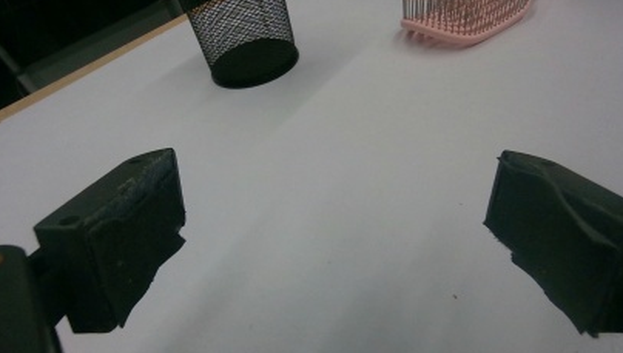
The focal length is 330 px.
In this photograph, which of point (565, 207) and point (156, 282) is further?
point (156, 282)

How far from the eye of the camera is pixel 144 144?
25.1cm

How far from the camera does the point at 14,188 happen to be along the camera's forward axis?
0.786 feet

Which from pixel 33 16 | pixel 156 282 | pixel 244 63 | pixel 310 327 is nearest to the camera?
pixel 310 327

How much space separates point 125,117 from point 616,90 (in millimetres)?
355

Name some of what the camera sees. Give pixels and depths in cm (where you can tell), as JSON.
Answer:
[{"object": "pink hairbrush", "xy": [469, 16], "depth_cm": 27.0}, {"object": "bare white bench", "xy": [349, 184], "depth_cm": 18.3}, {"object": "black mesh cup", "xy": [244, 39]}]

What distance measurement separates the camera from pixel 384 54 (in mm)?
281

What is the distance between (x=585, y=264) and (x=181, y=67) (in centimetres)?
36.1

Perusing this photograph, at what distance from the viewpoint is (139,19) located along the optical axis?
1610 millimetres

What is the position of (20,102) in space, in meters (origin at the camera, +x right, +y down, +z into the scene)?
(-0.350, -0.089, 0.399)

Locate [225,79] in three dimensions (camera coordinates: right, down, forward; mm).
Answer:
(-72, -82, 282)

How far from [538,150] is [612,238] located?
140mm

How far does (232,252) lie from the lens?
0.164 metres

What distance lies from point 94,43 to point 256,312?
1782mm

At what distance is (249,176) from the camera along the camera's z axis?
0.203 metres

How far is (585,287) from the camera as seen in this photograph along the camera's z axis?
0.062 m

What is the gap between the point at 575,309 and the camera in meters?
0.065

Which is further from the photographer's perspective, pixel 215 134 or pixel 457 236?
pixel 215 134
